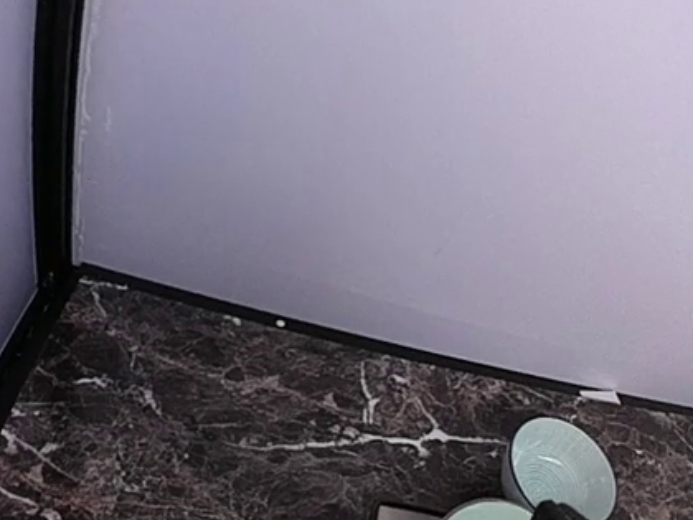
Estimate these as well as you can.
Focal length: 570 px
By my estimate, the spot at pixel (421, 395) is 52.8 cm from the camera.
The spot at pixel (482, 12) lies at roughly 39.2 cm from the camera.
From the camera's viewpoint, the closer of the spot at pixel (601, 283) and the spot at pixel (66, 61) is the spot at pixel (66, 61).
A straight line from the spot at pixel (411, 147) to the spot at pixel (421, 395) would be 23.1 cm long.
